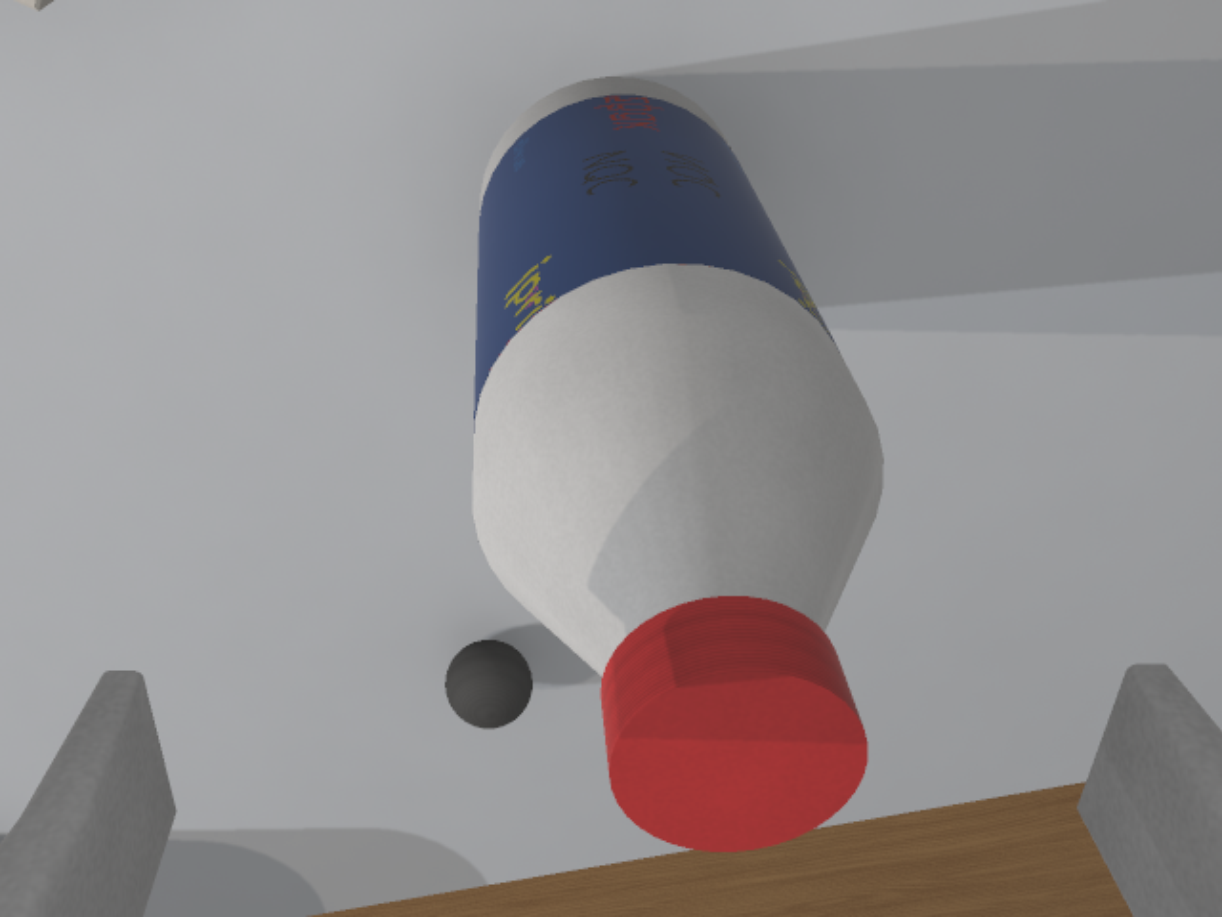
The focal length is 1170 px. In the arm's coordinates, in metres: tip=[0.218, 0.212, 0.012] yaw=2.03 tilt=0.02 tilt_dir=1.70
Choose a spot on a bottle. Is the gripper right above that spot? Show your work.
Bottle: pixel (671, 461)
Where the gripper would land: (592, 476)
Offset right in the picture ≈ 0.011 m
Offset up in the picture ≈ 0.004 m
Picture right, in the arm's axes = (cos(yaw), sin(yaw)) = (cos(2.03), sin(2.03)) = (-0.443, 0.896)
Picture up, in the arm's axes = (-sin(yaw), cos(yaw)) = (-0.896, -0.443)
Move = offset right × picture right + offset up × picture up = 0.011 × (-0.443, 0.896) + 0.004 × (-0.896, -0.443) = (-0.008, 0.008) m
New position = tip + move = (0.218, 0.212) + (-0.008, 0.008) = (0.210, 0.220) m
Distance to move = √((-0.008)² + 0.008²) = 0.011 m
Lined up (within 0.02 m)? 0.011 < 0.02, so yes
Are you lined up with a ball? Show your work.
Ball: pixel (489, 684)
Where the gripper would land: (592, 476)
Offset right in the picture ≈ -0.018 m
Offset up in the picture ≈ -0.152 m
Picture right, in the arm's axes = (cos(yaw), sin(yaw)) = (cos(2.03), sin(2.03)) = (-0.443, 0.896)
Picture up, in the arm's axes = (-sin(yaw), cos(yaw)) = (-0.896, -0.443)
Move = offset right × picture right + offset up × picture up = -0.018 × (-0.443, 0.896) + (-0.152) × (-0.896, -0.443) = (0.144, 0.051) m
New position = tip + move = (0.218, 0.212) + (0.144, 0.051) = (0.362, 0.263) m
Distance to move = √(0.144² + 0.051²) = 0.153 m
Lined up (within 0.02 m)? 0.153 ≥ 0.02, so no
